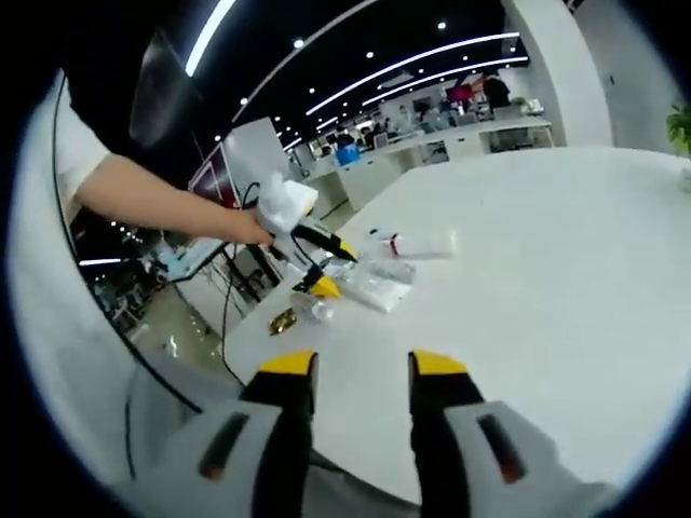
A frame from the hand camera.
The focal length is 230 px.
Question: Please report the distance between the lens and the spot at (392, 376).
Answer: 0.23 m.

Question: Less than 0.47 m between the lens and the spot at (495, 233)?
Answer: Yes.

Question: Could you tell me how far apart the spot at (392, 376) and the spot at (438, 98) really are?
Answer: 5.87 m.

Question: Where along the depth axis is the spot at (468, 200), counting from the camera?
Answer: 0.55 m.

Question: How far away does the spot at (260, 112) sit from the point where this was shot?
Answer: 4.12 m.

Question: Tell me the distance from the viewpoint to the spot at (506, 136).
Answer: 2.23 m.

